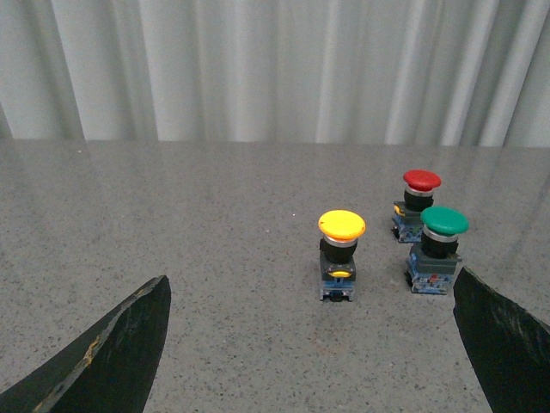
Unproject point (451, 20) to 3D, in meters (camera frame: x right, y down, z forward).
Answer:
(0.311, -0.336, 0.597)

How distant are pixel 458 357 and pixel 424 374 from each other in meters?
0.03

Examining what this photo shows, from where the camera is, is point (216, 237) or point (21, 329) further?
point (216, 237)

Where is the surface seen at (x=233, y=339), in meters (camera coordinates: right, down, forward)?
(-0.032, 0.100, 0.269)

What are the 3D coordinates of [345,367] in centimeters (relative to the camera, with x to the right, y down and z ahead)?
(5.2, 11.3, 24.7)

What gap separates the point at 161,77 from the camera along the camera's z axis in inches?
24.77

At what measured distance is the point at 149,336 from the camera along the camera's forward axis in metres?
0.09

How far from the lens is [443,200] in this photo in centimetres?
47.6

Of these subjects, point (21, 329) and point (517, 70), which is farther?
point (517, 70)

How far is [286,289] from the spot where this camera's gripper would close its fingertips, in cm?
22.4

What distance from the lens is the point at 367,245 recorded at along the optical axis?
38.1 centimetres

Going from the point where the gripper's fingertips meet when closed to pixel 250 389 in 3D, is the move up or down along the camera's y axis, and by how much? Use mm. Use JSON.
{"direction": "down", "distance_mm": 103}

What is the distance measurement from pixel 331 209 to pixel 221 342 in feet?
0.80

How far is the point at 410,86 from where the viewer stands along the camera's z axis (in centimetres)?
63.5

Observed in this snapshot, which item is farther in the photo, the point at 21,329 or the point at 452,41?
the point at 452,41

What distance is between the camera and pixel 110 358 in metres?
0.07

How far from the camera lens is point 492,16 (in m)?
0.57

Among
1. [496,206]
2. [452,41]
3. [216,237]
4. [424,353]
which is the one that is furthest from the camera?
[452,41]

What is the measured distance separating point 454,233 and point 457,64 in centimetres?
49.1

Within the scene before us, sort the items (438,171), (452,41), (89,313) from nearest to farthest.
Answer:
1. (89,313)
2. (438,171)
3. (452,41)

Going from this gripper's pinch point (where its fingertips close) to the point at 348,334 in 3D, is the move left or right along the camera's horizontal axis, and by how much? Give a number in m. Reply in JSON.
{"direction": "right", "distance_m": 0.049}

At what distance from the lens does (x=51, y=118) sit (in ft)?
2.29

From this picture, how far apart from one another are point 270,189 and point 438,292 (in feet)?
0.88

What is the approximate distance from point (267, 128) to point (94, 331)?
0.65 metres

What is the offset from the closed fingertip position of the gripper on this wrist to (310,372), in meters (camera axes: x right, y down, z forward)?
(0.015, 0.096, 0.142)

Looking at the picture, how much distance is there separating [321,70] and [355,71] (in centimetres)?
6.6

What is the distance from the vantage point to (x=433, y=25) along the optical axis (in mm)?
596
